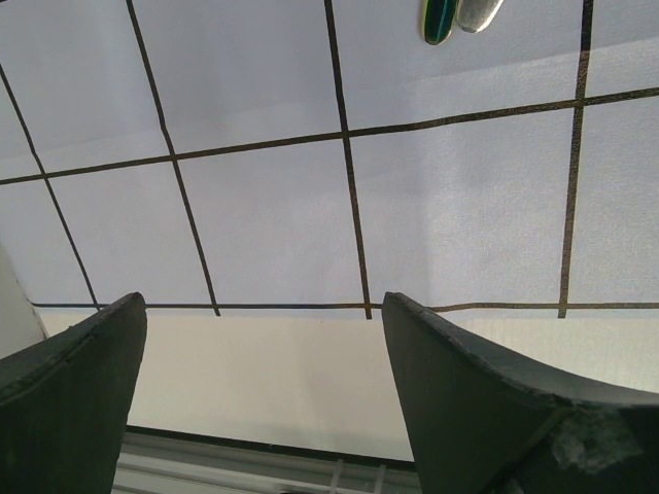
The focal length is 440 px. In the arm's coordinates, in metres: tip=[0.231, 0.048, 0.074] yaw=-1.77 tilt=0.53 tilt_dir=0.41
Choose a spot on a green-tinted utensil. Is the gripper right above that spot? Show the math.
Green-tinted utensil: pixel (435, 36)
Where the gripper would land: (310, 227)
Gap right in the image ≈ 0.043 m
Gap up in the image ≈ 0.080 m
Image right, in the arm's axes = (cos(yaw), sin(yaw)) = (cos(-1.77), sin(-1.77)) = (-0.198, -0.980)
Image up, in the arm's axes = (-sin(yaw), cos(yaw)) = (0.980, -0.198)
Move = gap right × image right + gap up × image up = 0.043 × (-0.198, -0.980) + 0.080 × (0.980, -0.198) = (0.070, -0.058) m
Target = tip + move = (0.231, 0.048) + (0.070, -0.058) = (0.301, -0.010) m
Length of the move = √(0.070² + (-0.058)²) = 0.091 m
Lined up (within 0.02 m)? 0.091 ≥ 0.02, so no
